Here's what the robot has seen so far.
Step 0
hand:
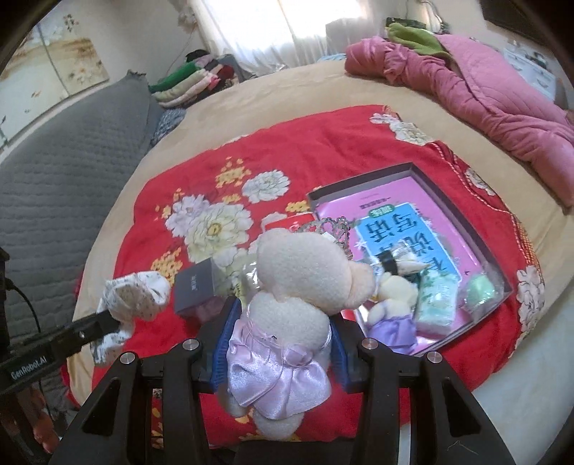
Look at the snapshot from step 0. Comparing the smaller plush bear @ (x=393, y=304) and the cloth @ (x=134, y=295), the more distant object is the smaller plush bear.
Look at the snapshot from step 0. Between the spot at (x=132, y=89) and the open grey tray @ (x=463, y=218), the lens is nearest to the open grey tray @ (x=463, y=218).
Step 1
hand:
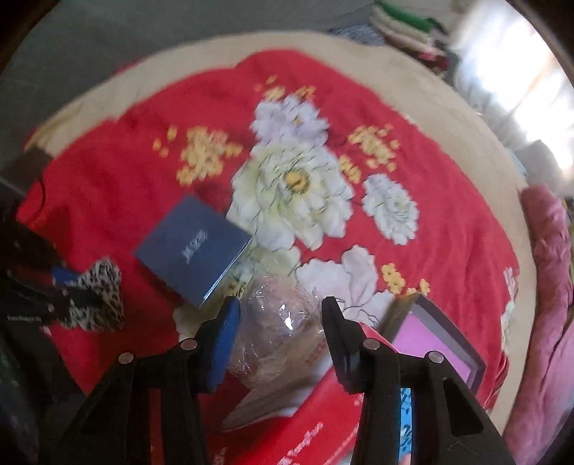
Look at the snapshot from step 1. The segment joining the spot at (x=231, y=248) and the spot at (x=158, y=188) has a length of 14.4 centimetres.
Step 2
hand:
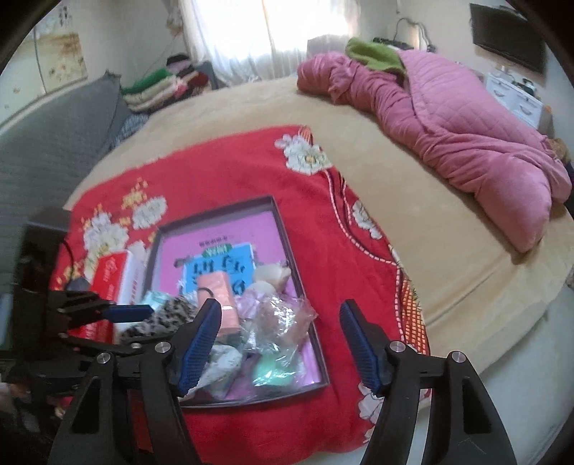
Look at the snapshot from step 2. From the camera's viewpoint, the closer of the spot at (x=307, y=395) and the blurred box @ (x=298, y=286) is the spot at (x=307, y=395).
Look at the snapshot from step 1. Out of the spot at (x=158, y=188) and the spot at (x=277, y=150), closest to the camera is the spot at (x=158, y=188).
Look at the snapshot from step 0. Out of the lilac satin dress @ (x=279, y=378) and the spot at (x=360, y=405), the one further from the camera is the spot at (x=360, y=405).
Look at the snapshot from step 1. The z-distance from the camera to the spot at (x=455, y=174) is 36.5 centimetres.
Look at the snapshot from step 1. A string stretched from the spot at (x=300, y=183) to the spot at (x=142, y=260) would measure 20.3 centimetres.
